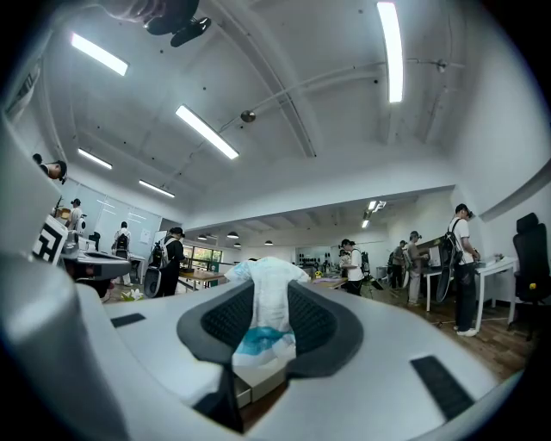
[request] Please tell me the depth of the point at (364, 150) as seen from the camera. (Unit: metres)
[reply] 2.20 m.
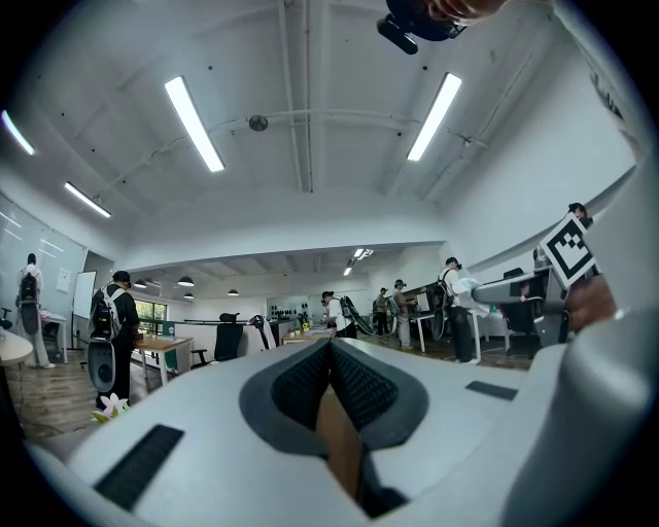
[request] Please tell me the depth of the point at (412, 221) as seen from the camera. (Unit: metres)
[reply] 2.89 m.
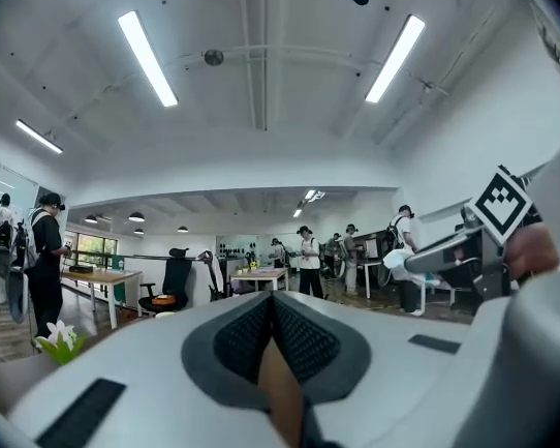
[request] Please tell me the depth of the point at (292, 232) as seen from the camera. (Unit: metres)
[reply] 5.27 m.
